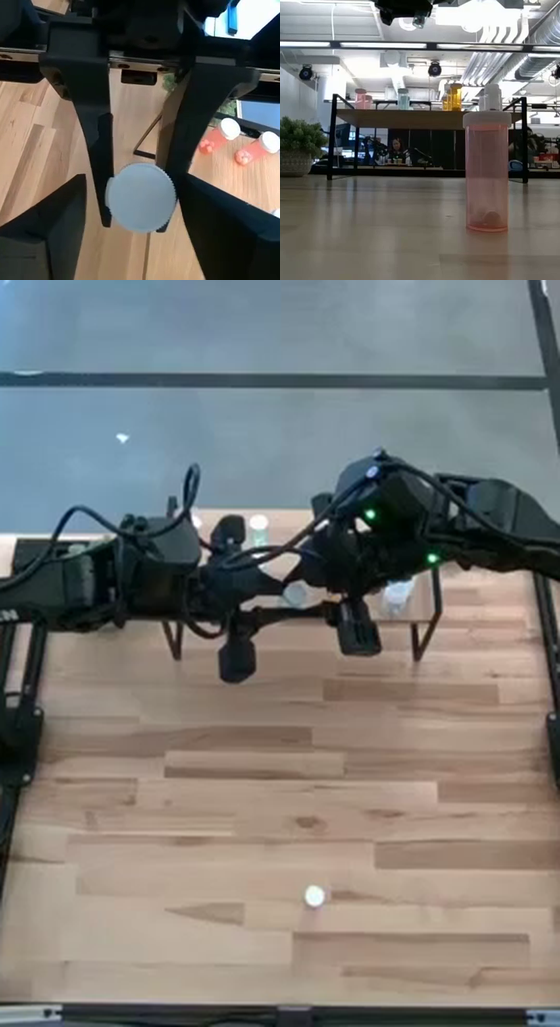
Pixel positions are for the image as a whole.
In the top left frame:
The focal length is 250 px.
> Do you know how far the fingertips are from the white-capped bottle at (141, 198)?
~0.3 in
